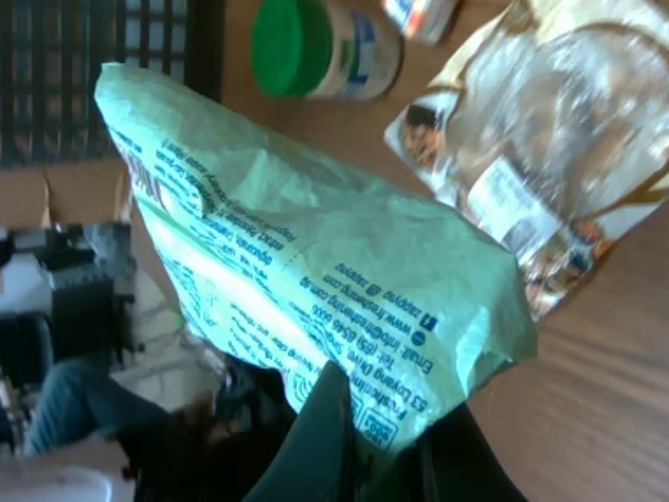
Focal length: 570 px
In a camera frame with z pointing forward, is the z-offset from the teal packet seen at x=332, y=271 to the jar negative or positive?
positive
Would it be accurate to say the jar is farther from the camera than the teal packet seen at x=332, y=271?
yes
